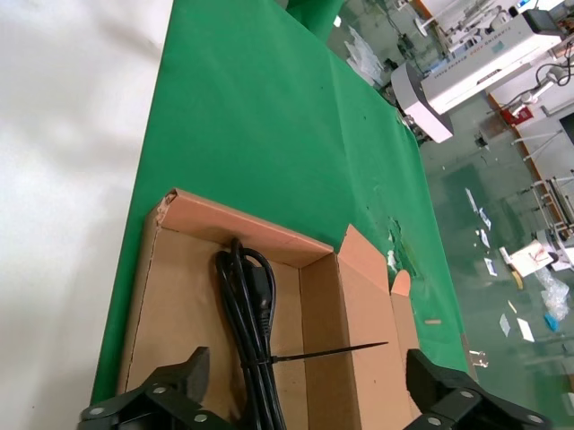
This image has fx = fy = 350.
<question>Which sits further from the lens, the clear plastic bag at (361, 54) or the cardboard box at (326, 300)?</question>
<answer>Probably the clear plastic bag.</answer>
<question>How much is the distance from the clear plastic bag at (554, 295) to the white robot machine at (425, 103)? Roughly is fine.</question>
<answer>About 283 centimeters apart.</answer>
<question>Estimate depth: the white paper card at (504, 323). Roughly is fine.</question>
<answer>About 279 centimeters from the camera.</answer>
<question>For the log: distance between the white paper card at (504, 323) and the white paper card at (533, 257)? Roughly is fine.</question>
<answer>I get 84 centimeters.</answer>
